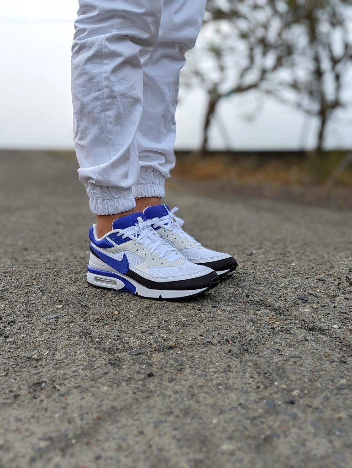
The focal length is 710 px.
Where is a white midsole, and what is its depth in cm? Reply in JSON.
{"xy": [138, 287], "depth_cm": 148.5}
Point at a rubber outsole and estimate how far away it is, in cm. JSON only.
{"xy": [160, 298], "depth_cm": 146.9}
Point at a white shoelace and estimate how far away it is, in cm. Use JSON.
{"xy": [150, 239], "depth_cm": 149.8}
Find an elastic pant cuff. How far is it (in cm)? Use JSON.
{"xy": [109, 199], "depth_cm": 145.4}
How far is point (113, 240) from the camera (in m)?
1.495
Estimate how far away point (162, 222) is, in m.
1.575
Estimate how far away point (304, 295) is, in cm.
151.3
